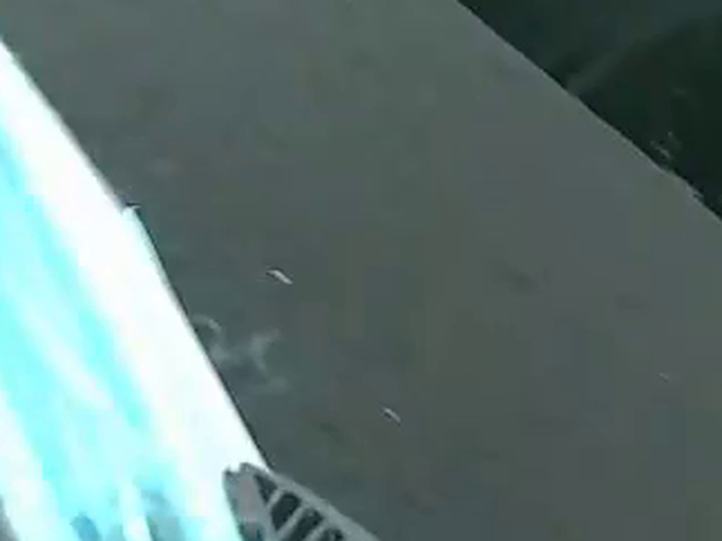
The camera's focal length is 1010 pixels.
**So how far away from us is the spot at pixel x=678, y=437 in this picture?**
about 395mm

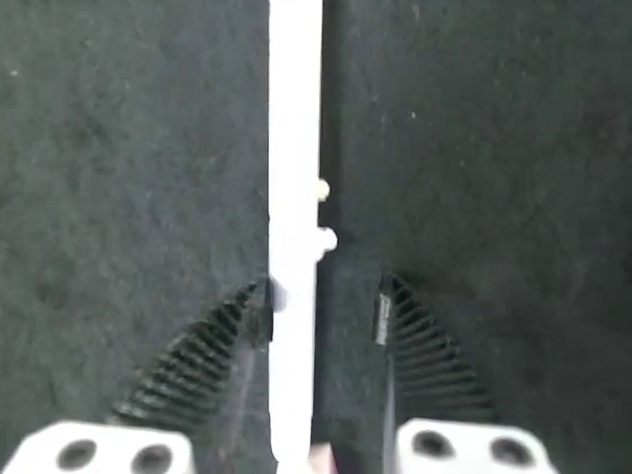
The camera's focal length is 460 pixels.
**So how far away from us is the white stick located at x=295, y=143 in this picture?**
about 114mm

